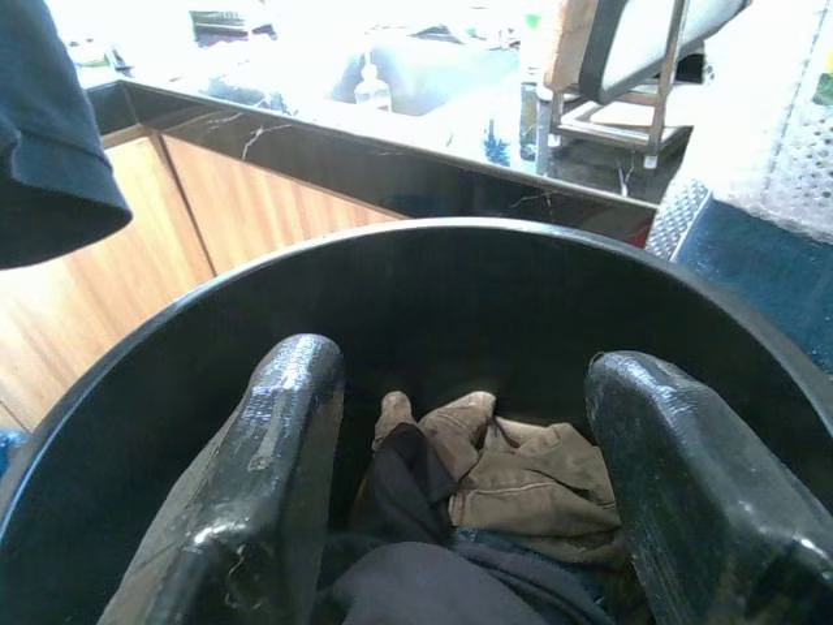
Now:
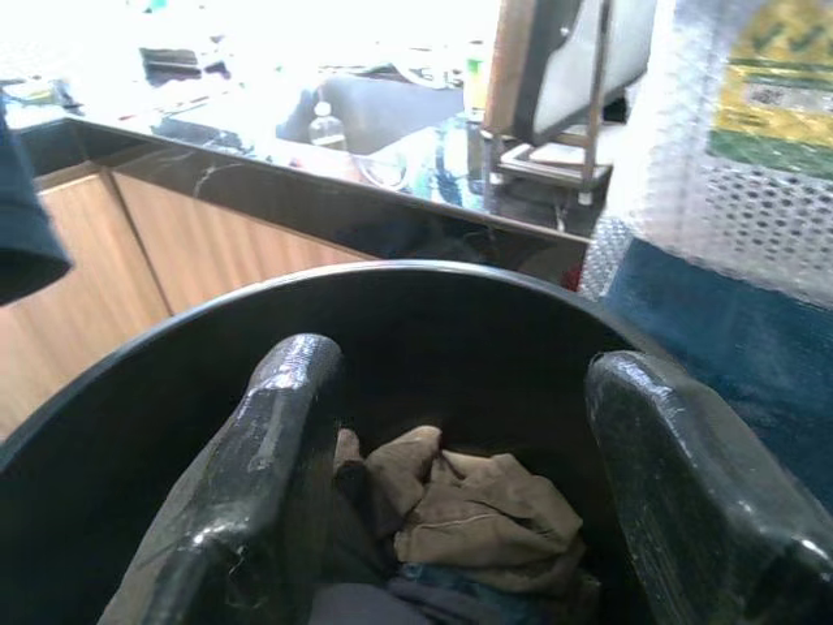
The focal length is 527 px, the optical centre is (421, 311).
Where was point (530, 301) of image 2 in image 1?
[603, 262]
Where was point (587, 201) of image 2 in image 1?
[653, 164]
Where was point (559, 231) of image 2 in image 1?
[621, 195]
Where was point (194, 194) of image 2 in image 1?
[242, 157]
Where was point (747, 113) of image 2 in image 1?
out of view
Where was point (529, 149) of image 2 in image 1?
[593, 108]
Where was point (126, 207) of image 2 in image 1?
[175, 170]
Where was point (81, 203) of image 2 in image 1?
[131, 166]
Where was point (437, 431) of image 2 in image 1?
[492, 397]
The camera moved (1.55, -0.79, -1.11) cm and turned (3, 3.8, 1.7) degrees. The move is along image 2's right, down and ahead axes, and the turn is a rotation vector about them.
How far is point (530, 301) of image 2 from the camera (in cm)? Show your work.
Same point in image 1: (603, 262)
Lens distortion: small
With the camera's turn undone = (603, 262) rotated by (-3, -3.8, -1.7) degrees = (563, 286)
Shift in x = 563 − 530 = 33 px
Pixels from centre = 563 − 421 = 142 px
Depth = (focal length × move right − pixels from centre × move ahead) ÷ shift = (527 × 1.55 − 142 × (-1.11)) ÷ 33 = (816.85 − (-157.62)) ÷ 33 = 974.47 ÷ 33 = 29.5 cm
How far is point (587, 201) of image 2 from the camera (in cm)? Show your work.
Same point in image 1: (653, 164)
Lens distortion: small
With the camera's turn undone = (653, 164) rotated by (-3, -3.8, -1.7) degrees = (606, 191)
Shift in x = 606 − 587 = 19 px
Pixels from centre = 606 − 421 = 185 px
Depth = (focal length × move right − pixels from centre × move ahead) ÷ shift = (527 × 1.55 − 185 × (-1.11)) ÷ 19 = (816.85 − (-205.35)) ÷ 19 = 1022.2 ÷ 19 = 53.8 cm
